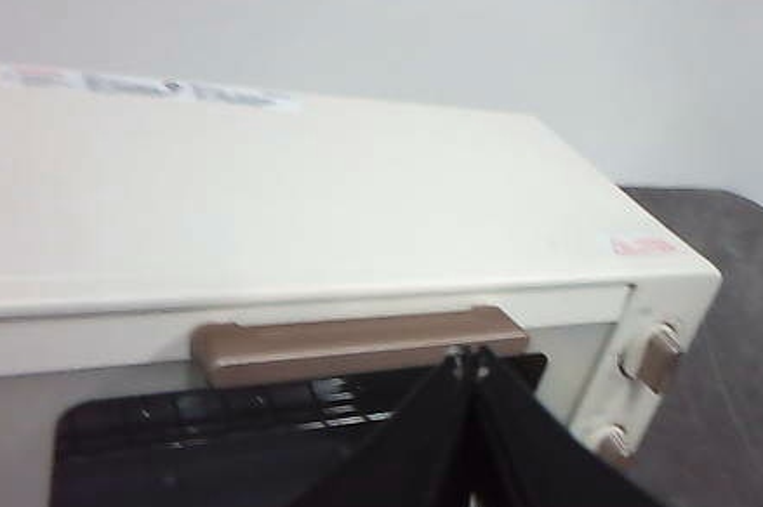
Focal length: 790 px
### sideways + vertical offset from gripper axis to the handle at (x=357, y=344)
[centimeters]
It's 4.3 centimeters left and 7.7 centimeters down in the gripper's frame.

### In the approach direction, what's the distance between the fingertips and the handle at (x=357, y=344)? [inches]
6.0 inches from the fingertips.

